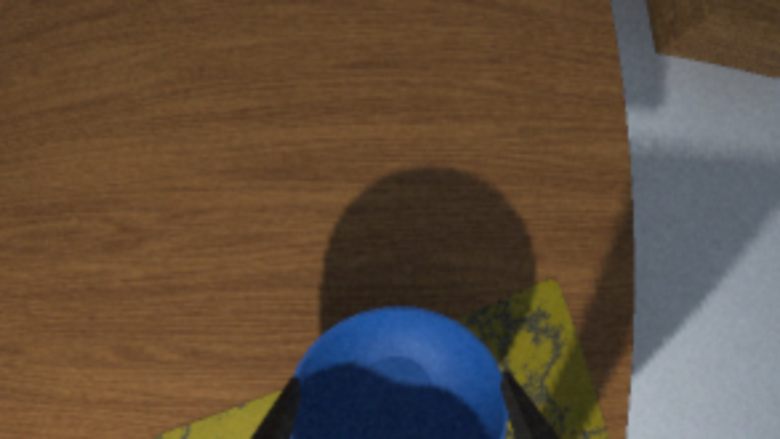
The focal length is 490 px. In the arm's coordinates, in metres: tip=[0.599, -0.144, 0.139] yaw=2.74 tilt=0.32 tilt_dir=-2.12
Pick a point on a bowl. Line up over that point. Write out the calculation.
Bowl: at (397, 411)
Where the gripper would land: (386, 310)
Offset right in the picture ≈ 0.009 m
Offset up in the picture ≈ -0.104 m
Picture right, in the arm's axes = (cos(yaw), sin(yaw)) = (cos(2.74), sin(2.74)) = (-0.920, 0.391)
Picture up, in the arm's axes = (-sin(yaw), cos(yaw)) = (-0.391, -0.920)
Move = offset right × picture right + offset up × picture up = 0.009 × (-0.920, 0.391) + (-0.104) × (-0.391, -0.920) = (0.032, 0.099) m
New position = tip + move = (0.599, -0.144) + (0.032, 0.099) = (0.631, -0.045) m
Length of the move = √(0.032² + 0.099²) = 0.104 m
Lined up to begin with (within 0.02 m)? 0.104 ≥ 0.02, so no
